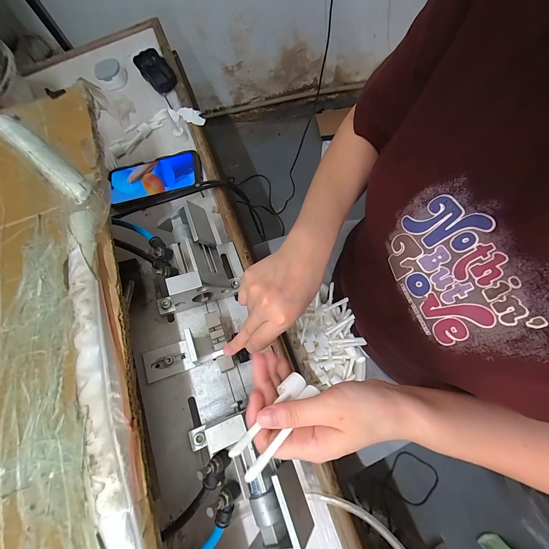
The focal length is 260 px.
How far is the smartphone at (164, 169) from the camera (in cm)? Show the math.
Edges: (111, 188), (201, 166)
Actual size parallel to the image plane ≈ 16.3 cm
Size in pixels = √((201 - 111)² + (188 - 166)²) = 93 px
Distance = focal length × actual size / size in pixels = 260 × 16.3 / 93 = 45.6 cm
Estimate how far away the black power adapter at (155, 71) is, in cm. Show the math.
Edges: (140, 51), (170, 91)
Actual size parallel to the image plane ≈ 10.4 cm
Size in pixels = √((170 - 140)² + (91 - 51)²) = 50 px
Distance = focal length × actual size / size in pixels = 260 × 10.4 / 50 = 54.1 cm
